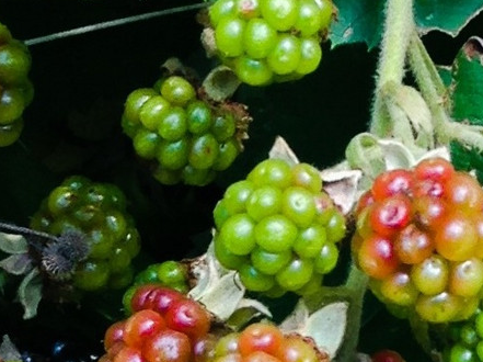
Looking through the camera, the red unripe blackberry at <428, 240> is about 23 cm away.
